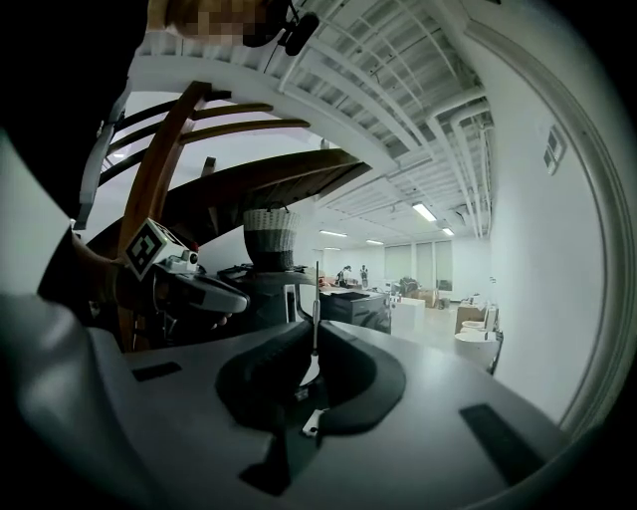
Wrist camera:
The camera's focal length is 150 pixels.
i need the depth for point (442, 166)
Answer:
1648 mm
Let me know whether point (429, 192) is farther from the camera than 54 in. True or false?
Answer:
true
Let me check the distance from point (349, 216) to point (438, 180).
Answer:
2318 mm
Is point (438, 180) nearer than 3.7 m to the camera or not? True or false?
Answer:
true
